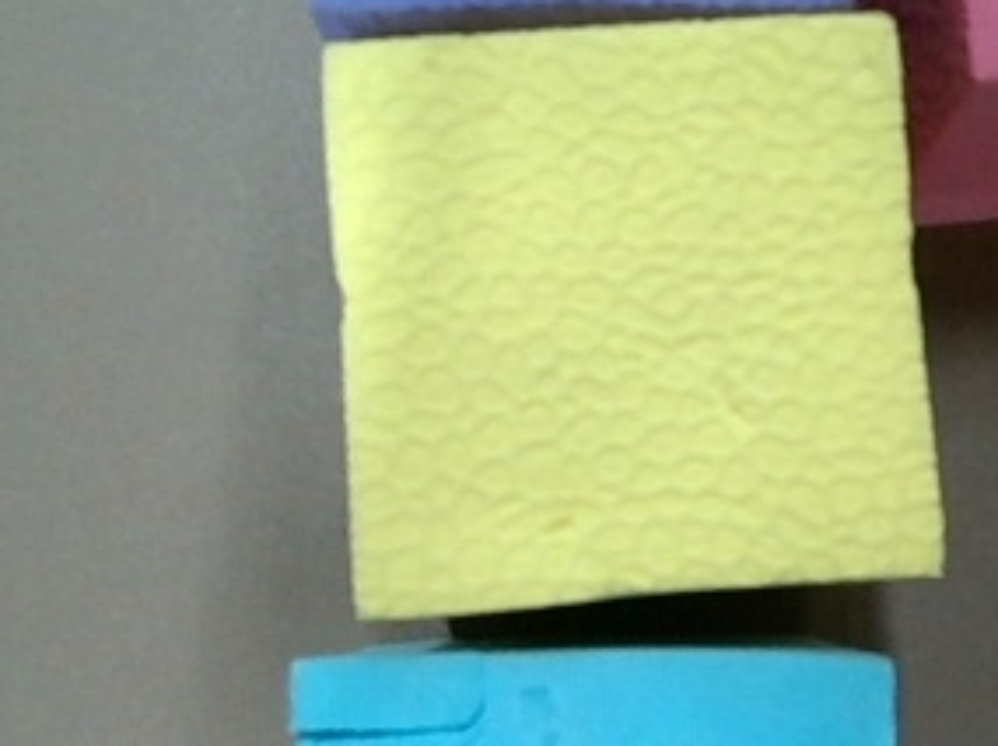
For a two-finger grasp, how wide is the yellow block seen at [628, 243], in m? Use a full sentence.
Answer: The yellow block seen at [628, 243] measures 0.06m across.
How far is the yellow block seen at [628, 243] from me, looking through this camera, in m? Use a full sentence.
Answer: The yellow block seen at [628, 243] sits 0.14m from the camera.
